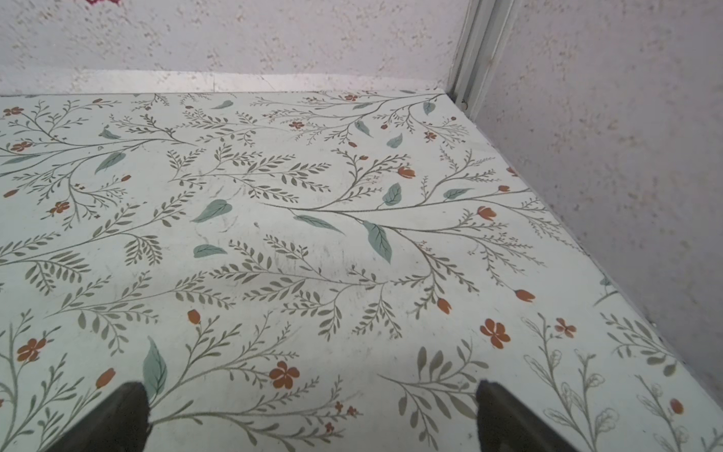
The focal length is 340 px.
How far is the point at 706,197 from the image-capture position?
266 millimetres

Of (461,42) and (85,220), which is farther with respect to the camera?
(461,42)

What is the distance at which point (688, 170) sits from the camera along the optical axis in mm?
275

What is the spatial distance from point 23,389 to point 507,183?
36.8cm

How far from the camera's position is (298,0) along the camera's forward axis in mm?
389

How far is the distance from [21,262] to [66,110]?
0.207 metres

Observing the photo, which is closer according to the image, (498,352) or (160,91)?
(498,352)

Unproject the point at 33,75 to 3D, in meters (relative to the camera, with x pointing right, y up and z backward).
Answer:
(-0.404, 0.173, -0.359)

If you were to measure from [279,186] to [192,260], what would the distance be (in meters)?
0.095

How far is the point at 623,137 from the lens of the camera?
12.37 inches

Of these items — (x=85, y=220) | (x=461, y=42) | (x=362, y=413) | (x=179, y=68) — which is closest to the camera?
(x=362, y=413)

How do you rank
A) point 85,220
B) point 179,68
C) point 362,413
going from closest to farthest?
point 362,413 → point 85,220 → point 179,68

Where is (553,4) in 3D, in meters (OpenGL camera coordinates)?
(0.190, 0.210, -0.366)

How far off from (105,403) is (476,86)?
49.7 cm

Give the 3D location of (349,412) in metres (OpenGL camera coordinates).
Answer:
(-0.008, -0.088, -0.178)

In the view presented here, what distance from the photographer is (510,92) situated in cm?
42.9

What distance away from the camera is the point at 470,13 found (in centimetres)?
43.8

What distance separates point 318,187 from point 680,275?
0.272 m

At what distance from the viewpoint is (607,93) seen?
0.322 meters

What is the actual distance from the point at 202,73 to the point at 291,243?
1.002 feet

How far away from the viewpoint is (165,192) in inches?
10.27

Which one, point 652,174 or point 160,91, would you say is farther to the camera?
point 160,91

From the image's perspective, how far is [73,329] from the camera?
0.177 m
